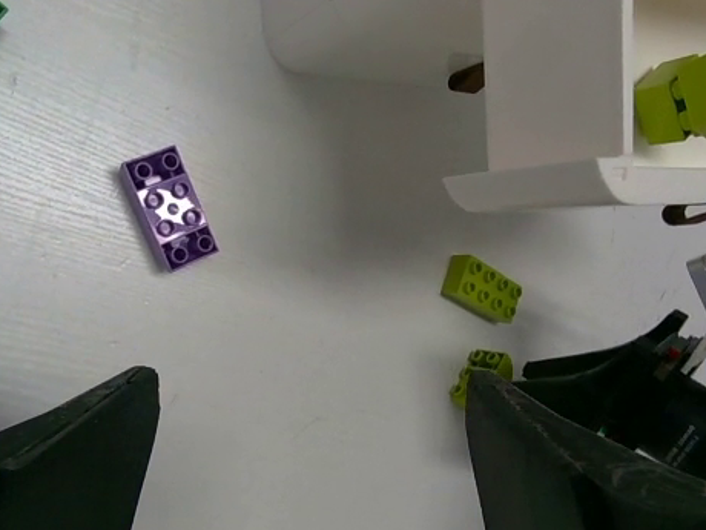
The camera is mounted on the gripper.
If the robot turned its wrist camera as little as possible so that the small yellow-green lego @ (x=476, y=286) just slipped out of view, would it turn left or right? Return JSON.

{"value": "left"}

If this photo were flipped top-to-bottom, on which side would the small yellow-green lego @ (x=476, y=286) appear, right or left? Return JSON.

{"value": "right"}

